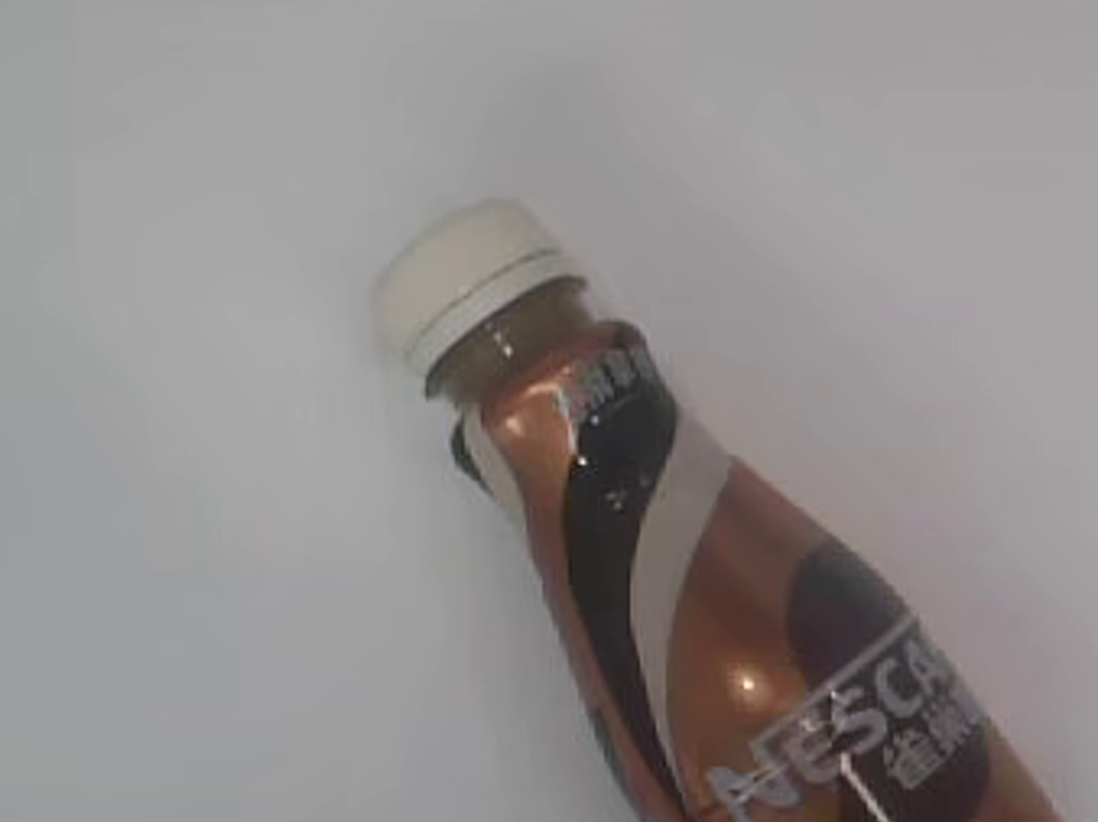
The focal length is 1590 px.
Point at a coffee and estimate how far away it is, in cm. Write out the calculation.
Position in the image: (748, 726)
Edge pixels: (602, 746), (861, 560)
Apparent size = √((861 - 602)² + (746 - 560)²) = 319 px
Real size ≈ 5.1 cm
Distance from the camera = focal length · real size / apparent size = 1590 · 5.1 / 319 = 25.4 cm
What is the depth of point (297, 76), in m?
0.292
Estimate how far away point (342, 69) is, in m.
0.292
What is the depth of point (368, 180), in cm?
29.3
